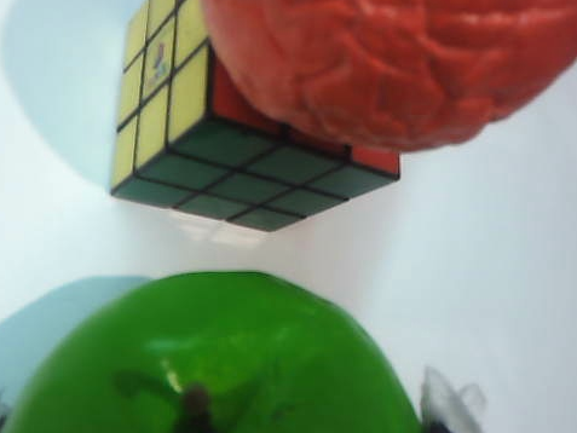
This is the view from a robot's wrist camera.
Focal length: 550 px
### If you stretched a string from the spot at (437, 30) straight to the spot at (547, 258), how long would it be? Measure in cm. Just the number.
24.1

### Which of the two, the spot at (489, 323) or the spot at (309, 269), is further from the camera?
spot at (489, 323)

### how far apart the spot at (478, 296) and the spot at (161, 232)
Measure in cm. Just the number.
14.9

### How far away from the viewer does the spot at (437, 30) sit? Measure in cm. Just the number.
7.3

